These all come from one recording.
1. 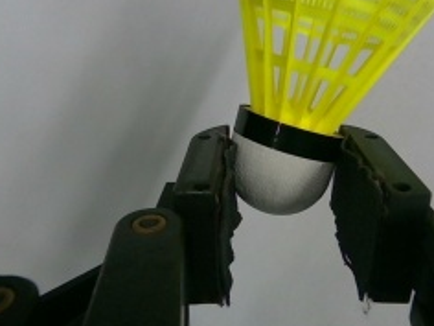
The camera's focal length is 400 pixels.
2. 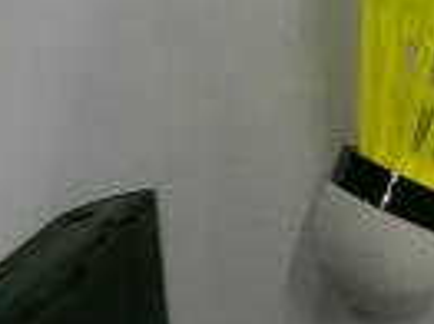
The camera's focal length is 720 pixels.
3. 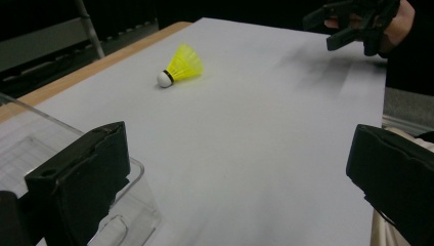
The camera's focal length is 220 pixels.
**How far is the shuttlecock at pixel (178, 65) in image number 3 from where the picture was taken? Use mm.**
About 390 millimeters.

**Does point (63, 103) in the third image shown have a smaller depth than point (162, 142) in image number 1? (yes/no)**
No.

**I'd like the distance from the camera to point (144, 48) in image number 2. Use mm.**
About 150 millimeters.

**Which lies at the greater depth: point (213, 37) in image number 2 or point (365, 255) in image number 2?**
Point (213, 37) in image number 2.

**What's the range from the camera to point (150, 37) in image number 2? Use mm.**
About 150 millimeters.

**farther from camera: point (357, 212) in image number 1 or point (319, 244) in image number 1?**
Point (319, 244) in image number 1.

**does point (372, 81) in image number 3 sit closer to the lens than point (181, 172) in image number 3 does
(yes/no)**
No.

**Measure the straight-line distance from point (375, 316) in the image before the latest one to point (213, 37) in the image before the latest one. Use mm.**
About 63 millimeters.

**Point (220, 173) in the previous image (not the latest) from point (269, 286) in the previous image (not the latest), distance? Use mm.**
About 23 millimeters.

